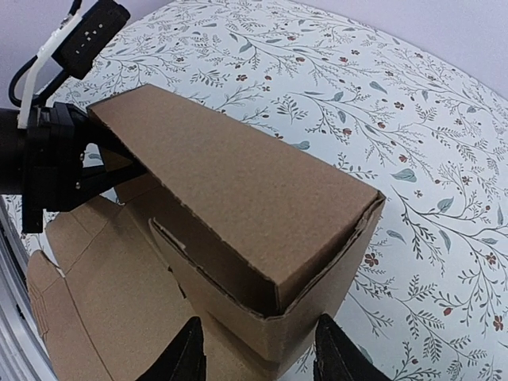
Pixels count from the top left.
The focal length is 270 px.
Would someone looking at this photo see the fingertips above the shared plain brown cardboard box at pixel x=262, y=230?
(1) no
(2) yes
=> (1)
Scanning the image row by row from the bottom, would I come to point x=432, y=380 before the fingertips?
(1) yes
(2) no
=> (1)
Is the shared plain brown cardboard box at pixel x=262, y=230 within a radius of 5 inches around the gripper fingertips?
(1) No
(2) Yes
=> (2)
